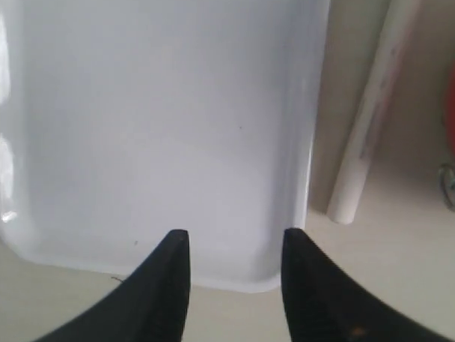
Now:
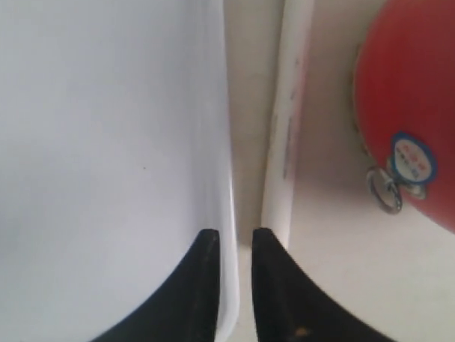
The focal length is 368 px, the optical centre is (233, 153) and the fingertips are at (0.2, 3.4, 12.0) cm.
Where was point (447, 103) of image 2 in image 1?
out of view
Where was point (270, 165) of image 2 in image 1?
[350, 144]
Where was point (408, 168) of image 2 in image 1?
out of view
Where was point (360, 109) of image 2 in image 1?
[447, 107]
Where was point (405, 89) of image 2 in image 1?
out of view
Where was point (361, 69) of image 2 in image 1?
out of view
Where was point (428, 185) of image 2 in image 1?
out of view
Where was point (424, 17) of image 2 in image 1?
out of view
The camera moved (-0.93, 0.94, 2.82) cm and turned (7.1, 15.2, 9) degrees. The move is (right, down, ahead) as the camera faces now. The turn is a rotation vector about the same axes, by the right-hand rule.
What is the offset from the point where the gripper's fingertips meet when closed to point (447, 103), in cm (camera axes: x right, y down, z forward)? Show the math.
Same point in image 1: out of view, so can't triangulate
Depth ≈ 10.9 cm
Right of the camera = (x - centre x) · depth / focal length = (447 - 233) · 10.9 / 368 = 6.3 cm
Down from the camera = (y - centre y) · depth / focal length = (103 - 153) · 10.9 / 368 = -1.5 cm
From the fingertips = (right, down, depth) - fingertips = (6.3, -1.5, 10.9) - (0.2, 3.4, 12.0) = (6.1, -4.9, -1.1) cm
Between the fingers? no
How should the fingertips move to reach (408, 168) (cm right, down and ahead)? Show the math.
Same point in image 1: out of view, so can't triangulate
Depth ≈ 13.0 cm
Right of the camera = (x - centre x) · depth / focal length = (408 - 233) · 13.0 / 368 = 6.2 cm
Down from the camera = (y - centre y) · depth / focal length = (168 - 153) · 13.0 / 368 = 0.5 cm
From the fingertips = (right, down, depth) - fingertips = (6.2, 0.5, 13.0) - (0.2, 3.4, 12.0) = (6.0, -2.9, 1.0) cm
Between the fingers? no
